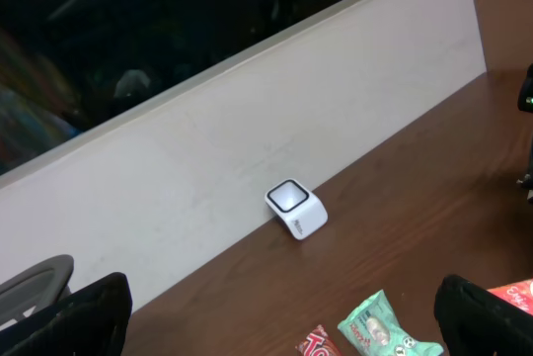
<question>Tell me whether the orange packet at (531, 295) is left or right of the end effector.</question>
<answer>Right for the orange packet at (531, 295).</answer>
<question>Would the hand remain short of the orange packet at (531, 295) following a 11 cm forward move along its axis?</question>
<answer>yep</answer>
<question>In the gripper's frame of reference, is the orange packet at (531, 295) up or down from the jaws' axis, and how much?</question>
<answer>Go 21.1 cm down.</answer>
